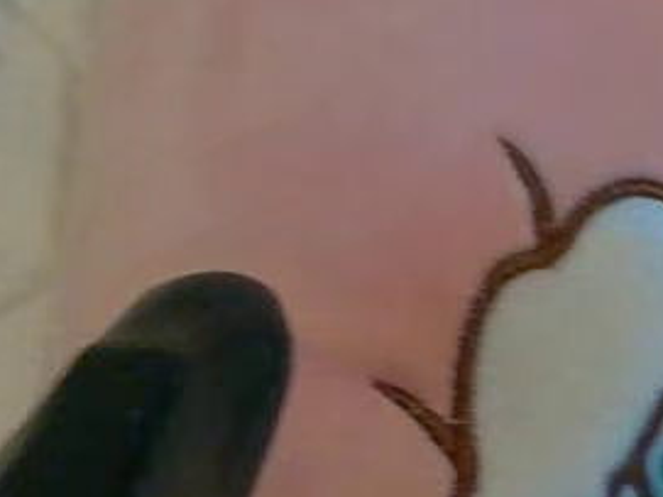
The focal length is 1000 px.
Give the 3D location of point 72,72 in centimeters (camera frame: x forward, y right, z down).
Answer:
(27.6, -6.9, -4.7)

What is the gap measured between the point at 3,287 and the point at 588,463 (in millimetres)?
149

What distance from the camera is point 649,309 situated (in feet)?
0.444

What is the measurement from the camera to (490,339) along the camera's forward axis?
131mm

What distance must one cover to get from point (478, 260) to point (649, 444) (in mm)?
34

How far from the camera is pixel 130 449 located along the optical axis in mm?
70

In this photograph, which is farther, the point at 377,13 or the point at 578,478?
the point at 377,13

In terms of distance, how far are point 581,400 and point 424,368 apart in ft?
0.070

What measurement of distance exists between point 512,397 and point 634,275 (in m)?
0.026

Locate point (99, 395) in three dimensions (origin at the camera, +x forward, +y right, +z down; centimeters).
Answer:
(7.7, -1.7, 1.1)

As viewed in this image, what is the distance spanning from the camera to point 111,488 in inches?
2.65

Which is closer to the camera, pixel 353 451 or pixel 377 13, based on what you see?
pixel 353 451

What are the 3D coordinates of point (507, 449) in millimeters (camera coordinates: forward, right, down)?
(128, 23, 26)

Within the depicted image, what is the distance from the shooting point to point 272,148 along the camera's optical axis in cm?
15.2

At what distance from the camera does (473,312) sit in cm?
13.2

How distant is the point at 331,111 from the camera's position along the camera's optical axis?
0.151m

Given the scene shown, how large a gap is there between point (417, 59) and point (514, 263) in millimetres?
38

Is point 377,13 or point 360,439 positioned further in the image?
point 377,13

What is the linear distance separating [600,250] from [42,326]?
0.456ft

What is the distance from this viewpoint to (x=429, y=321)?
132mm

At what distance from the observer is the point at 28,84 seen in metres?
0.268
